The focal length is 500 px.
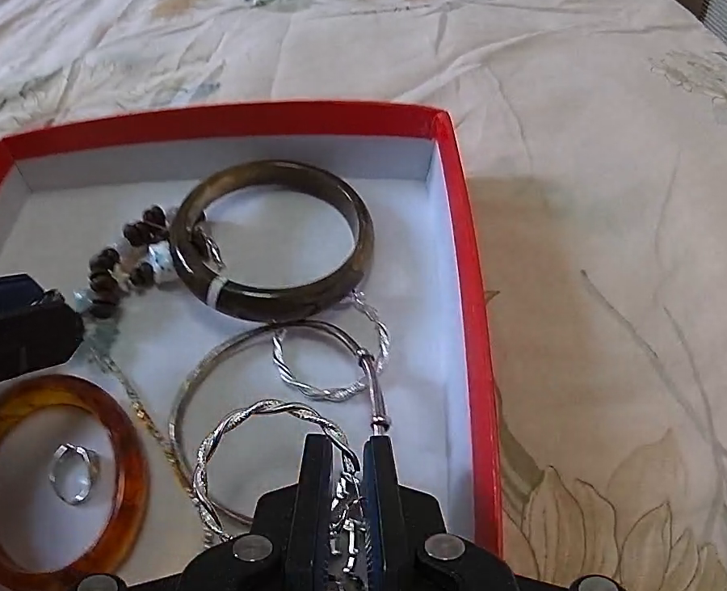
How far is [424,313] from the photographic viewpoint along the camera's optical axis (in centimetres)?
16.9

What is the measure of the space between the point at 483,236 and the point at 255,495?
12.2 cm

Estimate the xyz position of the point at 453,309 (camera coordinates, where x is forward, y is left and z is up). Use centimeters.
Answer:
(15.3, -2.8, -0.4)

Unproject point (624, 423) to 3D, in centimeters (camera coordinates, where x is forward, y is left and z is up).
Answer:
(13.9, -8.3, -3.9)

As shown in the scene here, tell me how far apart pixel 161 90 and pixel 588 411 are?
27.4cm

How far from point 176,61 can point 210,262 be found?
190 mm

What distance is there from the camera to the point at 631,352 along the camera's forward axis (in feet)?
0.498

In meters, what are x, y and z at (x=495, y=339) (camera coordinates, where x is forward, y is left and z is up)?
(0.161, -0.044, -0.014)

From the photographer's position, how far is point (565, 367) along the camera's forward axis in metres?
0.152

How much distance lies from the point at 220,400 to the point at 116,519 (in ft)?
0.170

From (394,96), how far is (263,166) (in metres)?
0.083

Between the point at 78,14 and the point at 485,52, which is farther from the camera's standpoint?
the point at 78,14

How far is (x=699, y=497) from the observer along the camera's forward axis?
119 millimetres

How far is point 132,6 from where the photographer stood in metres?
0.392

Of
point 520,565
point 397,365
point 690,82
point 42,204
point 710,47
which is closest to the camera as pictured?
point 520,565

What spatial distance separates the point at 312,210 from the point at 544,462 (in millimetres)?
128

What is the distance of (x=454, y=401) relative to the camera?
0.472ft

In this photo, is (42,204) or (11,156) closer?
(11,156)

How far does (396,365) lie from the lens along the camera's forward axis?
0.522 ft

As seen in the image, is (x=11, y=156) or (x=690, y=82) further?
(x=690, y=82)

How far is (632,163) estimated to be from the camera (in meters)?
0.201

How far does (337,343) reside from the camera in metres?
0.165

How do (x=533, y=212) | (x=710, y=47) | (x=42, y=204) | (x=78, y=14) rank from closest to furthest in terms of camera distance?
(x=533, y=212)
(x=42, y=204)
(x=710, y=47)
(x=78, y=14)
